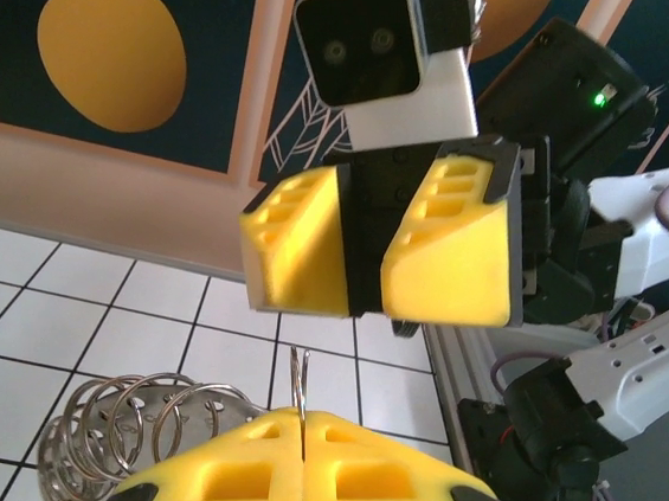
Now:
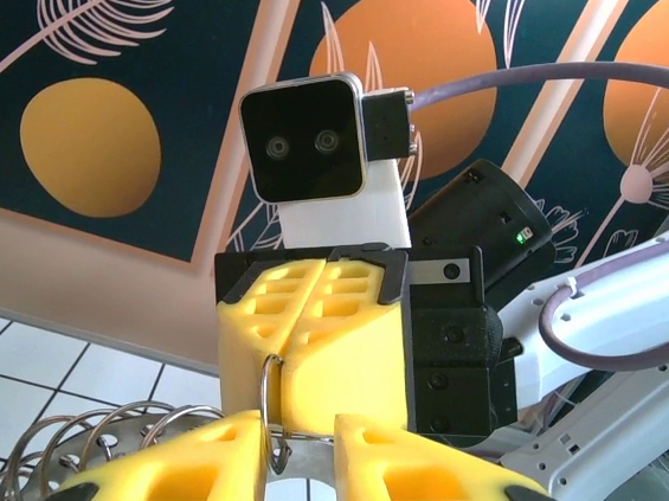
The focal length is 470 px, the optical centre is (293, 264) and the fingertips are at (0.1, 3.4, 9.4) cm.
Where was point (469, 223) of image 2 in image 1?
[543, 94]
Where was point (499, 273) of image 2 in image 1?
[581, 141]
